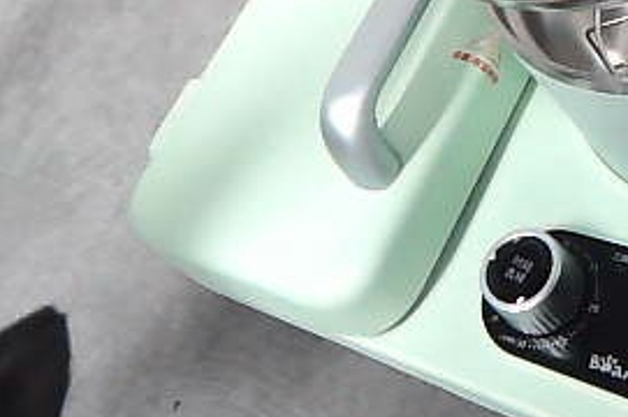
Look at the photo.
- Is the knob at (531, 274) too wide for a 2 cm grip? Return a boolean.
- true
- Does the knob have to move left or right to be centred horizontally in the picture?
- left
